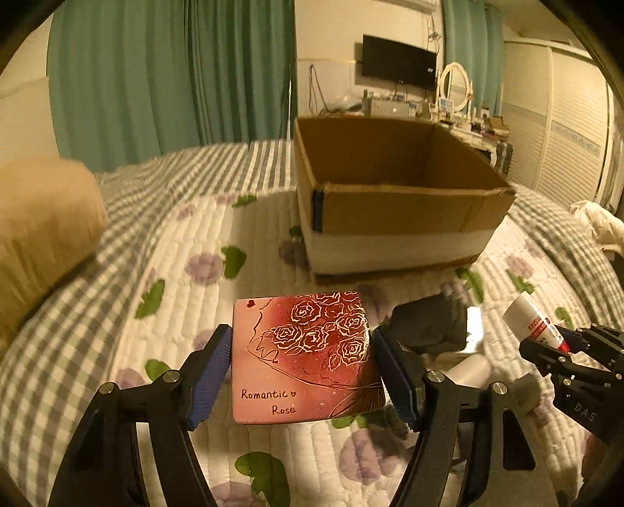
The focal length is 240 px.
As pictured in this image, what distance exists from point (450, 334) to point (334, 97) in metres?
2.20

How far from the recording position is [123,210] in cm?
28.6

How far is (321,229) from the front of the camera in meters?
0.19

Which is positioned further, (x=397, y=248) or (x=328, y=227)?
(x=397, y=248)

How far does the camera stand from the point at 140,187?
0.38m

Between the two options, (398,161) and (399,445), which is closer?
(399,445)

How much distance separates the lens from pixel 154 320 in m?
0.19

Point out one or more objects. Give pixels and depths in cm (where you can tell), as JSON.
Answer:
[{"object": "tan pillow", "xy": [39, 229]}, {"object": "open cardboard box", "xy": [397, 195], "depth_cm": 16.6}]

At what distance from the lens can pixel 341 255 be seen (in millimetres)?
215

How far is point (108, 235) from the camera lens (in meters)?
0.22

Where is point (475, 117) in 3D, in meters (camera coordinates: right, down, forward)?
(1.747, -1.514, 1.590)

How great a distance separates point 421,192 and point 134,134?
1.41m

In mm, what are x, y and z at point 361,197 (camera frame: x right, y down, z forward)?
(43, -51, 166)

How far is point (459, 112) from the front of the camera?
1589mm

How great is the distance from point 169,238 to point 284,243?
14.7 centimetres

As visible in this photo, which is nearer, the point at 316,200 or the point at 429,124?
the point at 316,200

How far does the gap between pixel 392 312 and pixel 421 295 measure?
6.6cm

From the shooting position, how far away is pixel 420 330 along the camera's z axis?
0.17m
